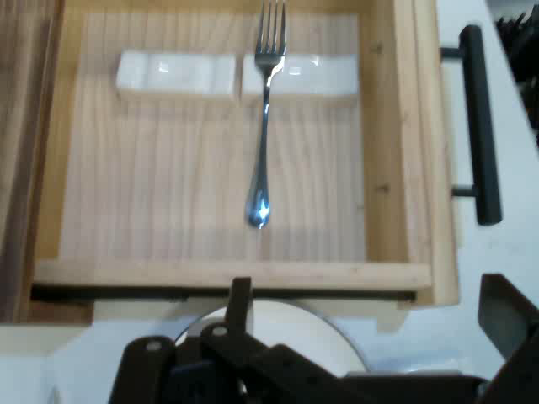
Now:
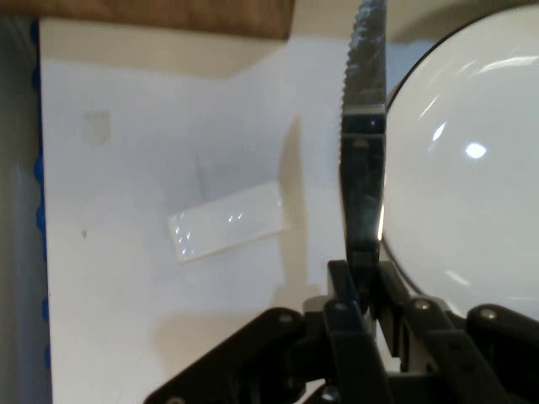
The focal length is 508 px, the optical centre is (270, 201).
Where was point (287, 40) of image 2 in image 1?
[91, 326]
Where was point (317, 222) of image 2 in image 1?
out of view
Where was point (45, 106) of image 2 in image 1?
out of view
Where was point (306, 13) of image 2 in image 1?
[104, 305]
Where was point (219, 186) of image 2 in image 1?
out of view
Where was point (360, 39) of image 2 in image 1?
out of view
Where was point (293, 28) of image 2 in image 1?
[95, 316]
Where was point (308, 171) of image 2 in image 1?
out of view
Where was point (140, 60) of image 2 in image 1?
out of view
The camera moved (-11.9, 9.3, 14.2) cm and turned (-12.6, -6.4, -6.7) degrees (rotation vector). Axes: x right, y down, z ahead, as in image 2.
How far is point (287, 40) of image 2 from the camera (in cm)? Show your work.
Same point in image 1: (91, 326)
Lens distortion: small
Corrected for the turn = (91, 326) rotated by (12.6, 6.4, 6.7) degrees = (150, 193)
Parallax in y = 193 - 40 = 153 px
Pixels from centre = 193 - 201 = -8 px
Depth = (focal length × move down - pixels from centre × move ahead) / parallax = (508 × 9.3 - (-8) × 14.2) / 153 = (4724.4 - (-113.6)) / 153 = 4838 / 153 = 31.6 cm
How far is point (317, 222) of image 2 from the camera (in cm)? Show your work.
Same point in image 1: out of view, so can't triangulate
Depth by eye ≈ 31.7 cm
